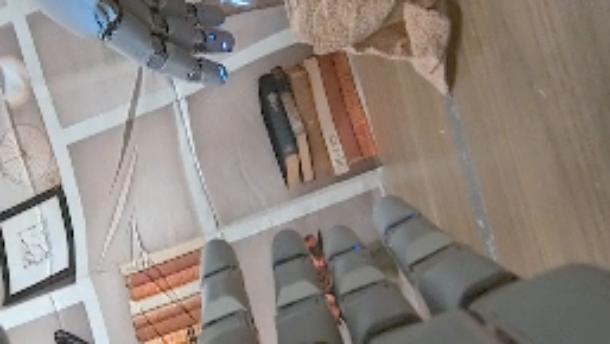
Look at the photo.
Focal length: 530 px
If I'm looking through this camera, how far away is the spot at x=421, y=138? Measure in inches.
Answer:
~16.4 inches
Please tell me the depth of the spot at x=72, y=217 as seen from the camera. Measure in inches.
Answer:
~23.3 inches
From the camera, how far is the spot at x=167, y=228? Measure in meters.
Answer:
~0.585 meters
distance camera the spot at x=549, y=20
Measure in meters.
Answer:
~0.212 meters
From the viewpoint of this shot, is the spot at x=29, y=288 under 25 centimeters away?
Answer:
No
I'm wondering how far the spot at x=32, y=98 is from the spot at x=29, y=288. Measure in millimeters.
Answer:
~209 millimeters
